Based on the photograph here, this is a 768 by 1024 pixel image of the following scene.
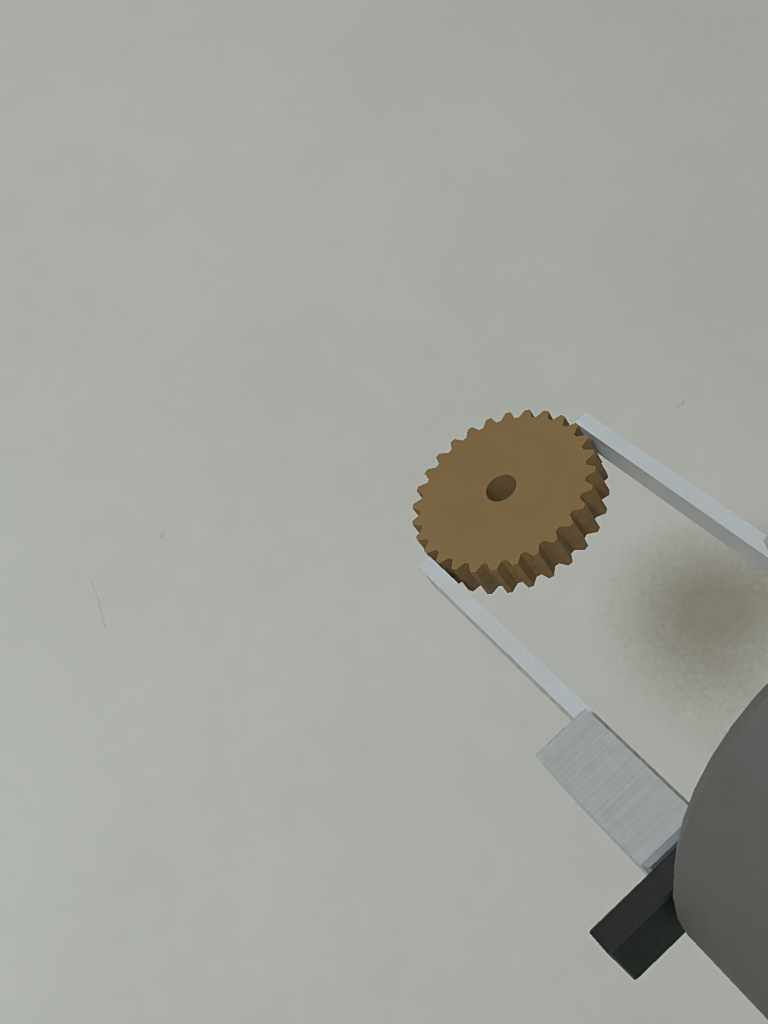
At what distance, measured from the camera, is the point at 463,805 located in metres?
0.452

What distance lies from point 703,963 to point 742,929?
0.846ft

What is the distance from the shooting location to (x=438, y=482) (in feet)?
1.057

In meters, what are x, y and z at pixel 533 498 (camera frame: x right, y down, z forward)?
(0.035, -0.003, 0.305)

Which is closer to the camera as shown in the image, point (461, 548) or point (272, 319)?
point (461, 548)

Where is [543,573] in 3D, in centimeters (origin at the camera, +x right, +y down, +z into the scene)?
(3.6, 1.4, 30.1)

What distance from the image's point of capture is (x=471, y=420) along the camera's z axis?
1.612 feet

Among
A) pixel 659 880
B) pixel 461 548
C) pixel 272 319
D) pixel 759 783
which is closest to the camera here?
pixel 759 783

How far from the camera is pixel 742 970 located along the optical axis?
0.213 m

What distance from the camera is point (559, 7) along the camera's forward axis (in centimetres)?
54.5

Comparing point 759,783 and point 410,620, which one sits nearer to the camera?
point 759,783

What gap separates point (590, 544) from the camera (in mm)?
482

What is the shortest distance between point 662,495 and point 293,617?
0.197 metres

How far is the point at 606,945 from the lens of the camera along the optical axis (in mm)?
232

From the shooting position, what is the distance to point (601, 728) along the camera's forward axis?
25.5cm

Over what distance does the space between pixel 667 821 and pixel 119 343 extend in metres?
0.313

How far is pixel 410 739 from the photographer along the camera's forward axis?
457 millimetres

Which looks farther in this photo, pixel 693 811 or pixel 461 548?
pixel 461 548

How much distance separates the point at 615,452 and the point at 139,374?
23.4cm

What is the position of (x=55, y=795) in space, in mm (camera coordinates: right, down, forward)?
(-110, 95, 440)

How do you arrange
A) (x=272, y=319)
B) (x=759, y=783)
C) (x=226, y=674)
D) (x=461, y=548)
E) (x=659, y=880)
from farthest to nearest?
(x=272, y=319)
(x=226, y=674)
(x=461, y=548)
(x=659, y=880)
(x=759, y=783)

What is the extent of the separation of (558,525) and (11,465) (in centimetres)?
24.5

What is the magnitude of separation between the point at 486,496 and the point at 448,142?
255 millimetres
